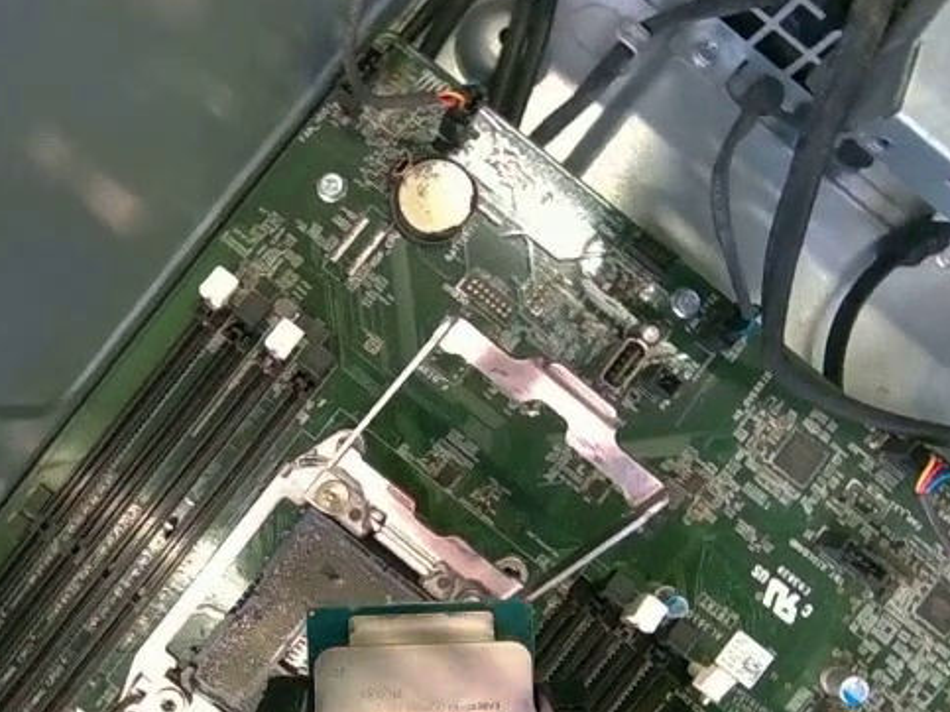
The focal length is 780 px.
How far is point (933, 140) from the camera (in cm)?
13.1
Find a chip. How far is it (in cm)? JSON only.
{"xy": [803, 457], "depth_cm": 21.3}
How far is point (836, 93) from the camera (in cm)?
14.4
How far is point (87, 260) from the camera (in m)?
0.159
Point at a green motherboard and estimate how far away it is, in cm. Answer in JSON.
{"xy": [789, 551], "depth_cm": 21.4}
